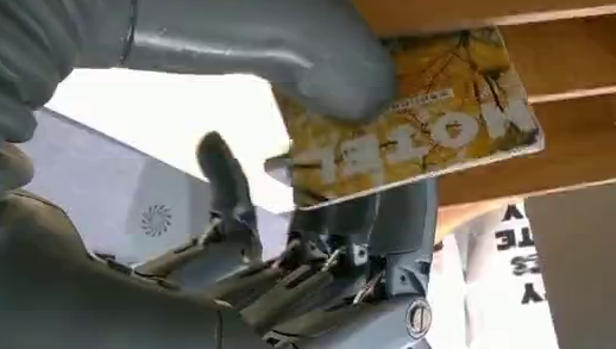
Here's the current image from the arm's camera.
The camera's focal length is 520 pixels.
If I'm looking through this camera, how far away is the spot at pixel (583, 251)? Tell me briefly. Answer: About 12.4 in.
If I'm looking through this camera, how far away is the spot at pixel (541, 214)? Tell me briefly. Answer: About 13.2 in.
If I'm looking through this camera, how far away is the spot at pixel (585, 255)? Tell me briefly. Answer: About 12.3 in.
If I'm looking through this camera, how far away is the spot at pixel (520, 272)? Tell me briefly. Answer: About 35.4 in.
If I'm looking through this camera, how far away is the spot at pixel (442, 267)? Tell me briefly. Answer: About 37.1 in.
